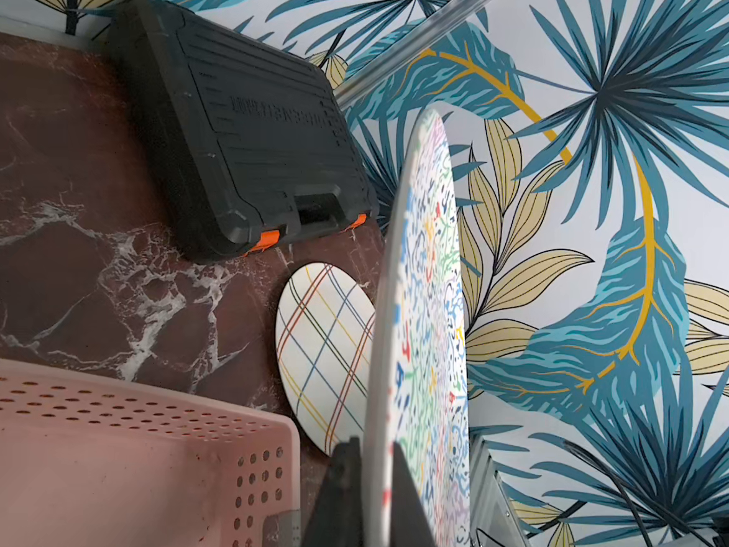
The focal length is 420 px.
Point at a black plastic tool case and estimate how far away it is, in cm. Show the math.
Position in the image: (239, 123)
Opposite edges: (203, 19), (284, 242)
Apparent size = √((284 − 203)² + (242 − 19)²) = 237 px
Actual size ≈ 27.2 cm
Depth = focal length × actual size / apparent size = 420 × 27.2 / 237 = 48.2 cm
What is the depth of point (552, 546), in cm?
82.5
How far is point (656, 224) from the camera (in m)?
0.686
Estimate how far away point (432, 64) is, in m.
0.833
